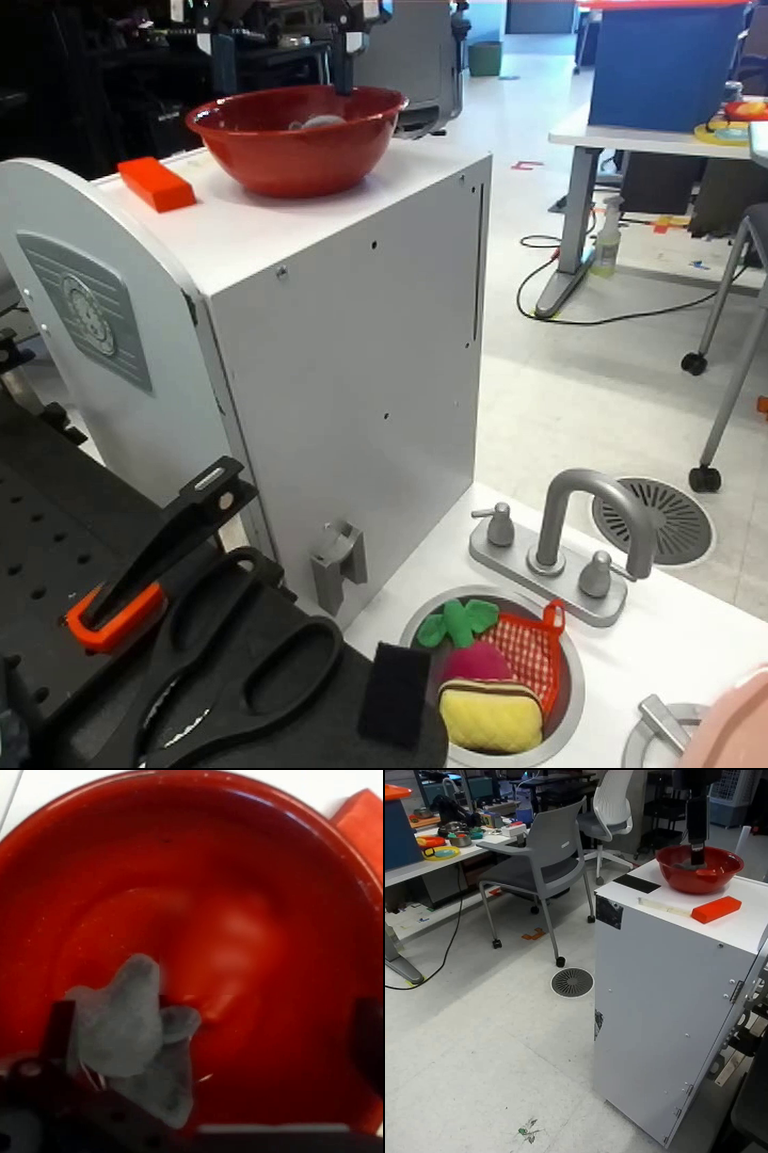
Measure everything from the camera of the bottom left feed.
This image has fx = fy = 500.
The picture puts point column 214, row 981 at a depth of 205 millimetres.
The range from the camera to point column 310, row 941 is 198 millimetres.
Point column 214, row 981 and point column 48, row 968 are 67 millimetres apart.
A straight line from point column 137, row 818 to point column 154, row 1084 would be 94 millimetres long.
